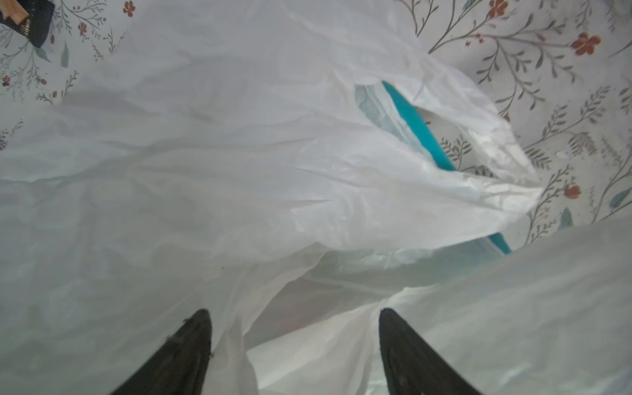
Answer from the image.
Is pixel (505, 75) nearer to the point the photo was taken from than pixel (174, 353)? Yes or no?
no

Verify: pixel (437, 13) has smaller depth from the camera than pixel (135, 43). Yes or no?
yes

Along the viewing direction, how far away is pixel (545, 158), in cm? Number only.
18.4

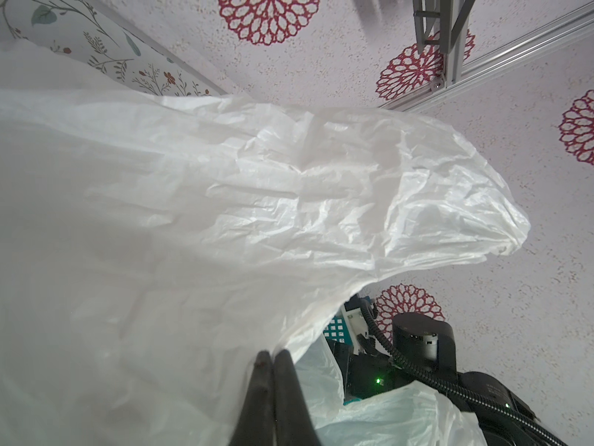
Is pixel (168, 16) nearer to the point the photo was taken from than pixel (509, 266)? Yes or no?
yes

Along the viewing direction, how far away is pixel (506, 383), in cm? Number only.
60.8

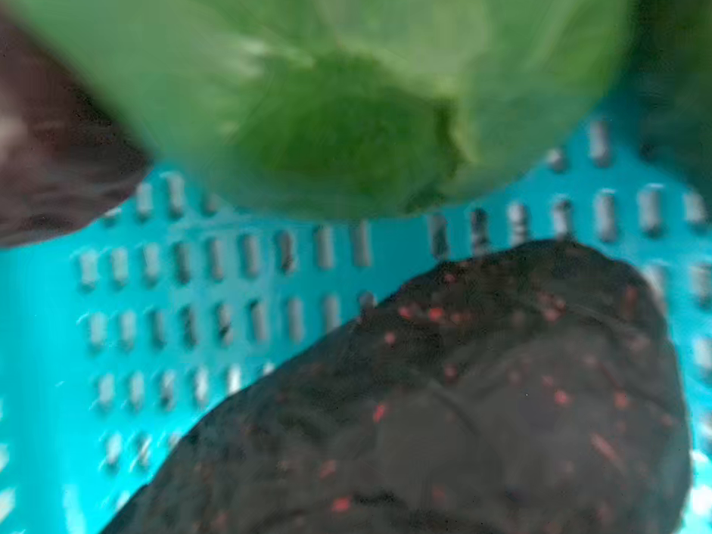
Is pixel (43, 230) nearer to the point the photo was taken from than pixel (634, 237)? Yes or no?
yes

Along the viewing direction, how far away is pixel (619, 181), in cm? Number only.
11.1

